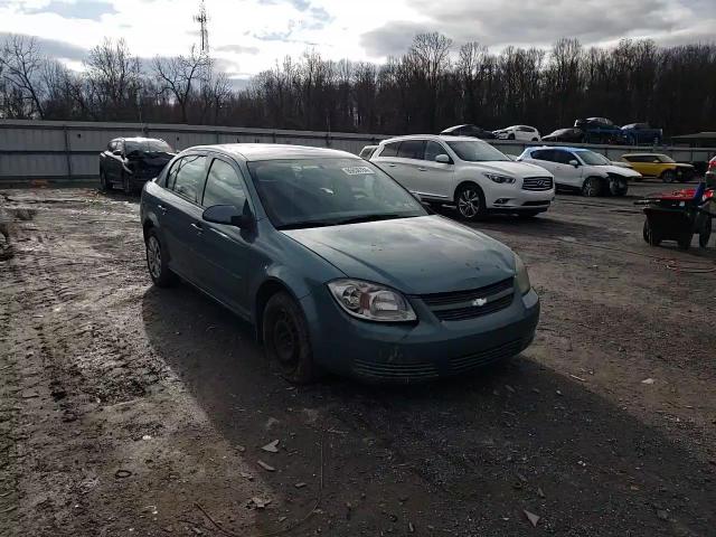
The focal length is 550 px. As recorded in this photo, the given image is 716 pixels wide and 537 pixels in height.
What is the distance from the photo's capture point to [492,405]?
3525 millimetres

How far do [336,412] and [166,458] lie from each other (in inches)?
40.5

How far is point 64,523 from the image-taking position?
248 centimetres

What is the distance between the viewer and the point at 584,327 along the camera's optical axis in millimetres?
5145

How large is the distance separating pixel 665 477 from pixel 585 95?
8190 centimetres

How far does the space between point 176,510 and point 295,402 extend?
114 cm

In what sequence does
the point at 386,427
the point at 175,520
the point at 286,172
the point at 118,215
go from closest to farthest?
the point at 175,520
the point at 386,427
the point at 286,172
the point at 118,215

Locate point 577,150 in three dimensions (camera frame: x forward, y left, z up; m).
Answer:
(20.52, -8.24, 4.43)

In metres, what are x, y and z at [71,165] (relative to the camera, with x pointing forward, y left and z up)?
(23.09, 12.11, 4.37)

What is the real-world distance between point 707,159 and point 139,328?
5112cm

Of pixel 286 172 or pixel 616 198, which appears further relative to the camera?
pixel 616 198

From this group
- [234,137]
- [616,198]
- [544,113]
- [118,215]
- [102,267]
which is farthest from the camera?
[544,113]

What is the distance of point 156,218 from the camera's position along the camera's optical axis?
5.91 metres

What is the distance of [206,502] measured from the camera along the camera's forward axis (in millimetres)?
2627

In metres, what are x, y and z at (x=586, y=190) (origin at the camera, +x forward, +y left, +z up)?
(19.61, -8.20, 2.79)

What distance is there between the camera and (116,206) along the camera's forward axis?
14.1 metres

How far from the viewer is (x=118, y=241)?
9188mm

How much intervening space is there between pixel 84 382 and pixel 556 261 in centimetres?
645

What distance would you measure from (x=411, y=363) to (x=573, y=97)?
80926 mm

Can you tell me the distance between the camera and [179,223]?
5.30 m

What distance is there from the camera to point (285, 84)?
75.9 meters

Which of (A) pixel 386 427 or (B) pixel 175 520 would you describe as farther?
(A) pixel 386 427

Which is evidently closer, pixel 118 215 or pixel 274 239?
pixel 274 239
